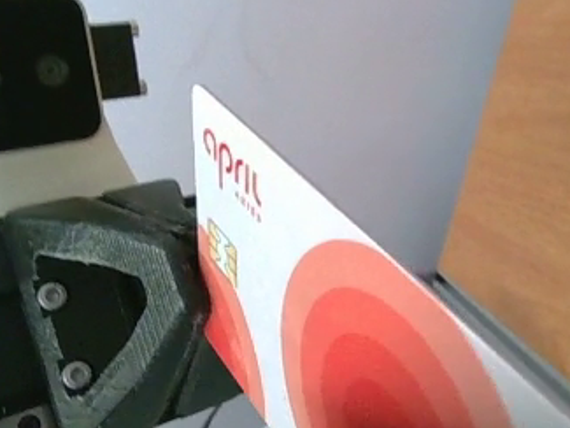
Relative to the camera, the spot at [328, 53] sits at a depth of 65.3 cm.
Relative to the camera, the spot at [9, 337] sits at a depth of 19.1 cm.
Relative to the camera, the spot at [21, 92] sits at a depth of 19.8 cm.
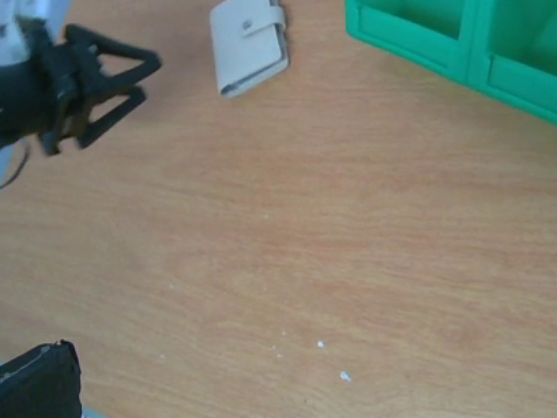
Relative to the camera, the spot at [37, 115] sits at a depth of 42.1 cm.
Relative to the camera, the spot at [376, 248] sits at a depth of 38.9 cm.
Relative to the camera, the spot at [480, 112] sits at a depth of 37.0 cm.
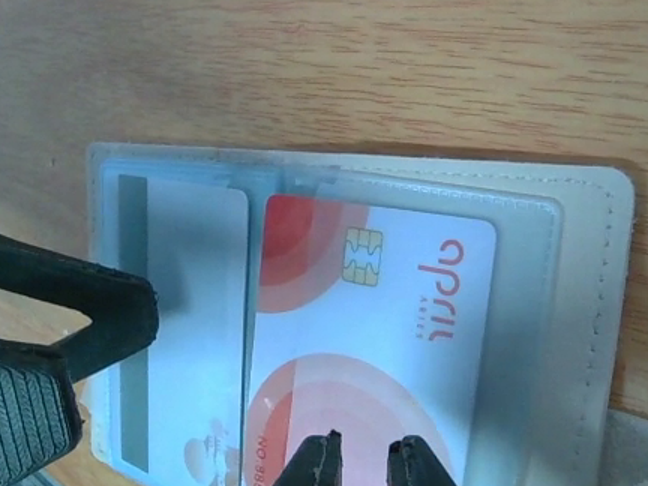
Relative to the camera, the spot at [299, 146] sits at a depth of 13.9 cm.
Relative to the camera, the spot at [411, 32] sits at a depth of 11.7 cm.
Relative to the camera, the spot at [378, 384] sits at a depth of 12.0 cm.
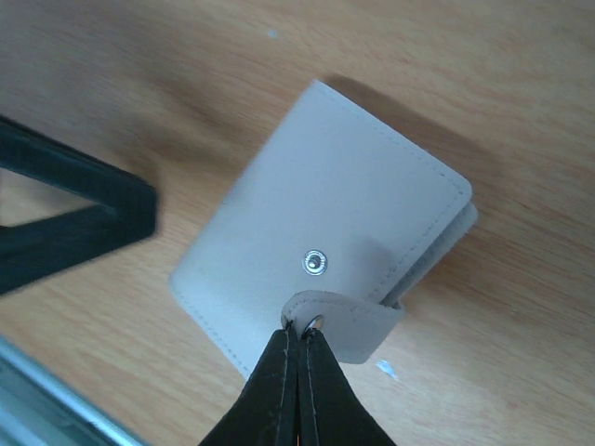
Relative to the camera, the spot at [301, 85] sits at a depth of 15.2 cm.
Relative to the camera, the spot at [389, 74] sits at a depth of 14.2 cm.
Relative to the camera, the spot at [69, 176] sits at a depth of 9.7 cm.
